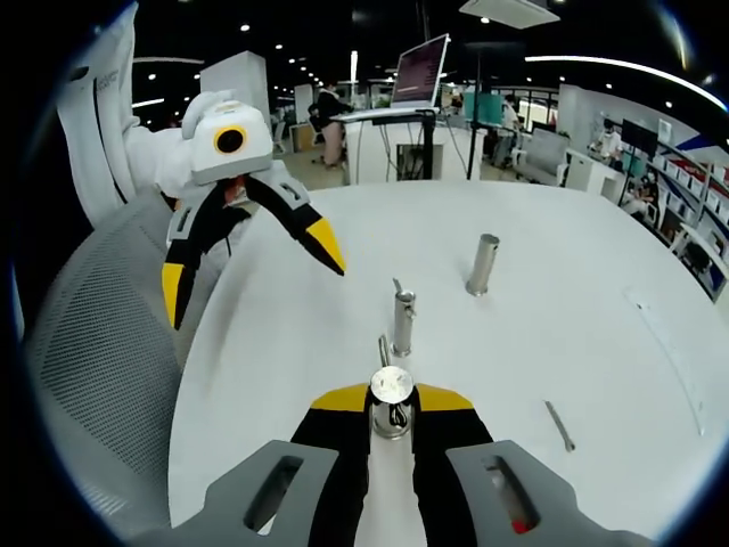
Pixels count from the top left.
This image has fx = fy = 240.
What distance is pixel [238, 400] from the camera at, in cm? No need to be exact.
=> It's about 16 cm away.
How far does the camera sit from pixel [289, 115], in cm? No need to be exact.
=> The camera is 418 cm from pixel [289, 115].
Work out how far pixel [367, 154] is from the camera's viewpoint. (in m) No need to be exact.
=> Its depth is about 1.80 m.
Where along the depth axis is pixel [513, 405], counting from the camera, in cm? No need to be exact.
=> Estimated at 15 cm.
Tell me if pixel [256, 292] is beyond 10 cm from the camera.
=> Yes.
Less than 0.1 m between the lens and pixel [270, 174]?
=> No.
